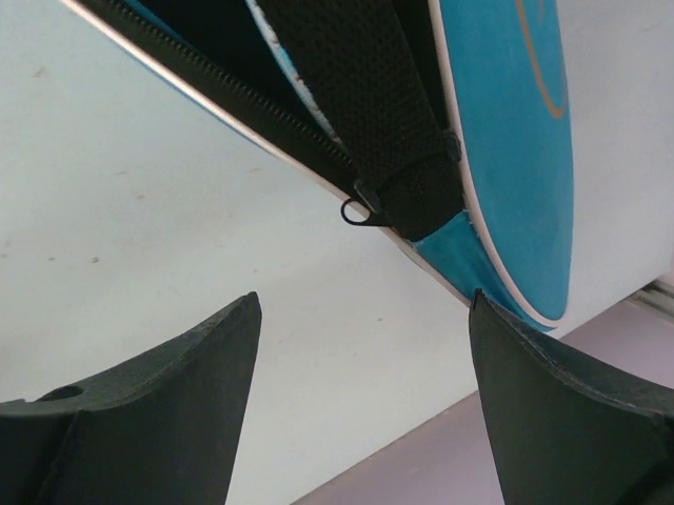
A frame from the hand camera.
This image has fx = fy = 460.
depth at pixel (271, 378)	35 cm.
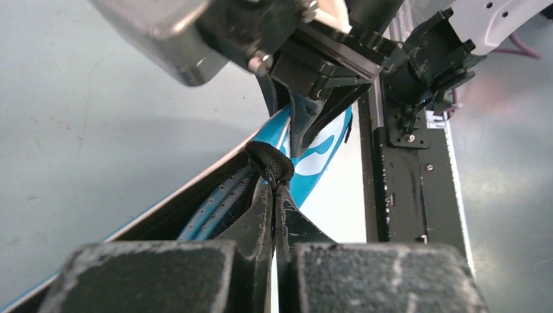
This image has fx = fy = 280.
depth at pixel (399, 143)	43 cm.
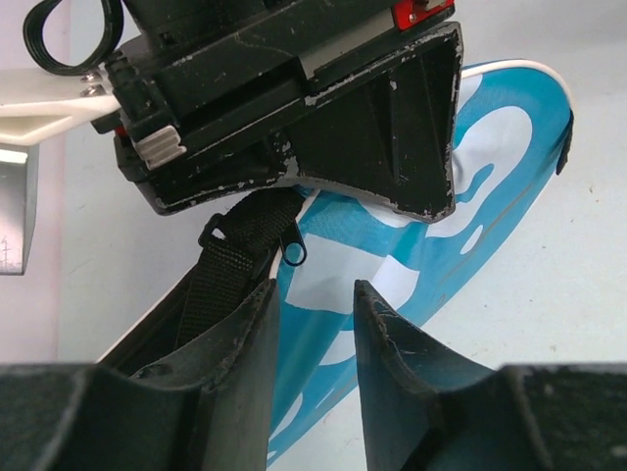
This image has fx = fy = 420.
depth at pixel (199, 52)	9 cm.
